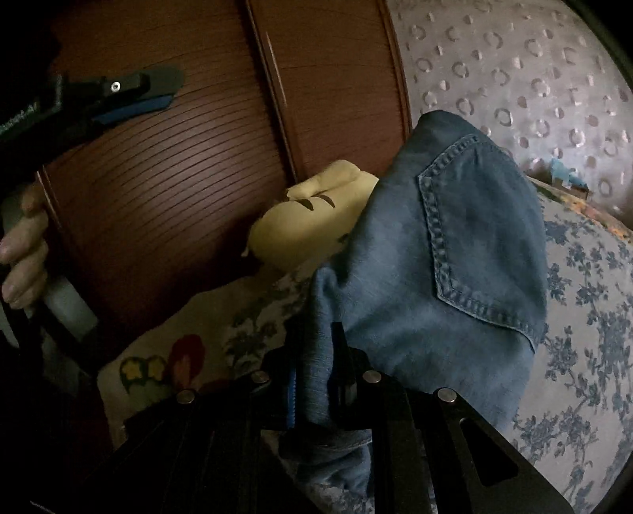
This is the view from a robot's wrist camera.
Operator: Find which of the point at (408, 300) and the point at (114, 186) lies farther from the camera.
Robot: The point at (114, 186).
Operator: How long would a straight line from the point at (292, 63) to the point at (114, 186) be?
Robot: 571 mm.
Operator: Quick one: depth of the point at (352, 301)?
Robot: 121 mm.
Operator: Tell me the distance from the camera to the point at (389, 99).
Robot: 866 mm.
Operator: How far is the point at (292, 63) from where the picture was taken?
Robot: 522 mm.
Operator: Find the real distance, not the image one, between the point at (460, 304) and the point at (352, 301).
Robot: 73 mm.
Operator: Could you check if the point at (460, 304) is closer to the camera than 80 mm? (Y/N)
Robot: N.
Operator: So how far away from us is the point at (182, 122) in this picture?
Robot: 398 mm.
